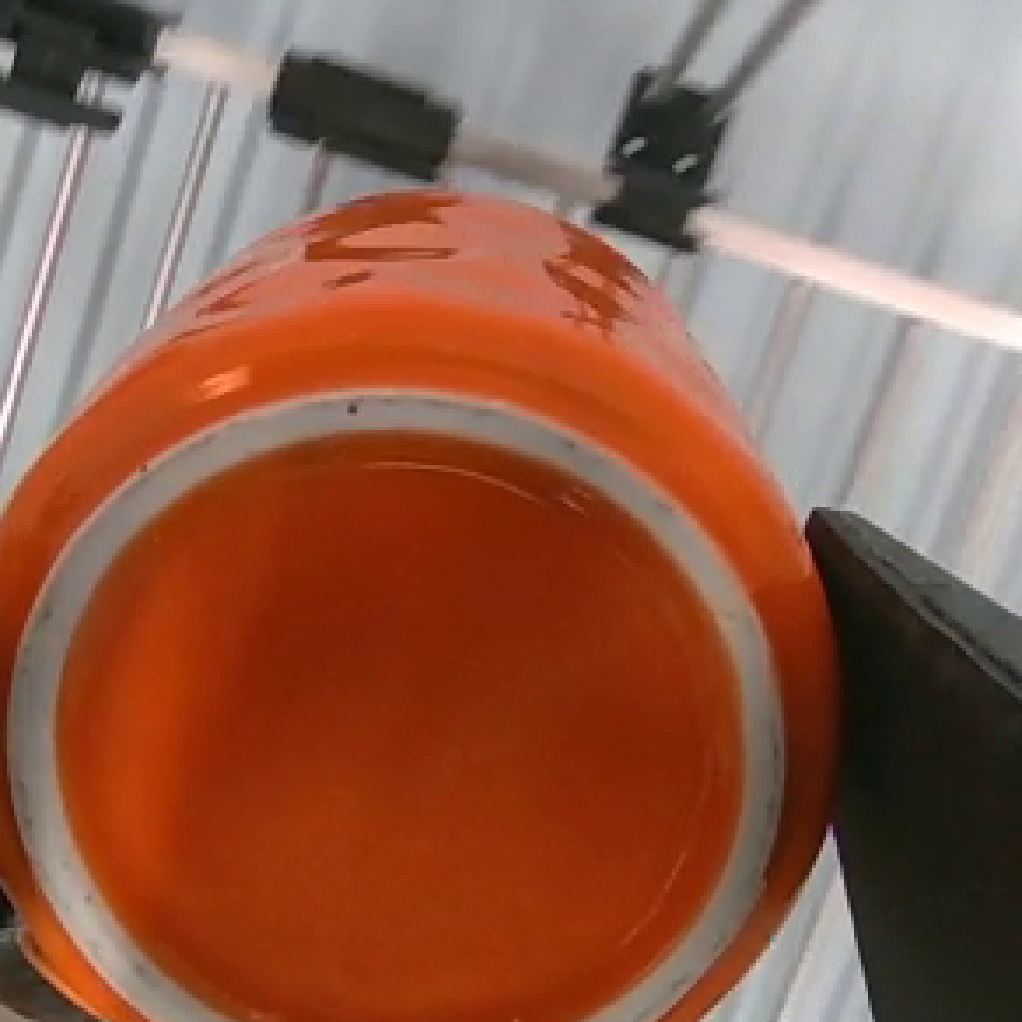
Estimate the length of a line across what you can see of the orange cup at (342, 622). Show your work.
Real size ≈ 7.8 cm
Endpoints: (105, 385), (717, 997)
Apparent size = √((717 − 105)² + (997 − 385)²) = 865 px
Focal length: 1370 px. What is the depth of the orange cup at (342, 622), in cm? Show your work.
Depth = focal length × real size ÷ apparent size = 1370 × 7.8 ÷ 865 = 12.4 cm
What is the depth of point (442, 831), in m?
0.124
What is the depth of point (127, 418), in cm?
11.6
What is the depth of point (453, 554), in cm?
11.9
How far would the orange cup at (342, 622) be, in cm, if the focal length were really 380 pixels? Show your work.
Depth = focal length × real size ÷ apparent size = 380 × 7.8 ÷ 865 = 3.4 cm
